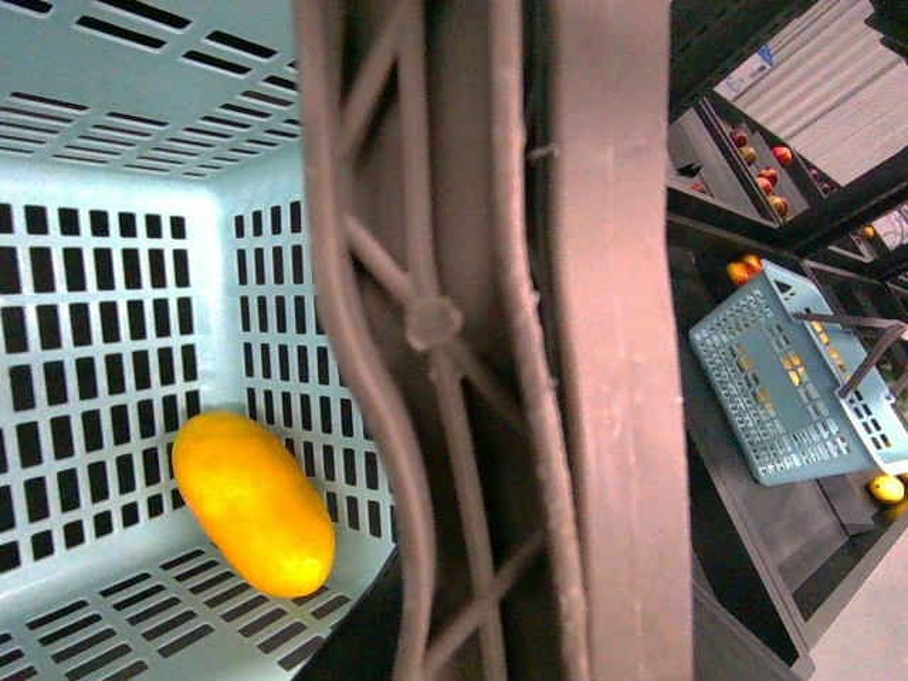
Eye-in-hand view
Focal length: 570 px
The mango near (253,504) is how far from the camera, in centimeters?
Somewhere near 27.2 cm.
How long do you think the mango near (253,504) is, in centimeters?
I'd say 10.9 cm.
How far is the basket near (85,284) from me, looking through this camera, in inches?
It's about 11.0 in away.
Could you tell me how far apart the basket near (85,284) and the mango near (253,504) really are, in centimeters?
I'd say 13.7 cm.
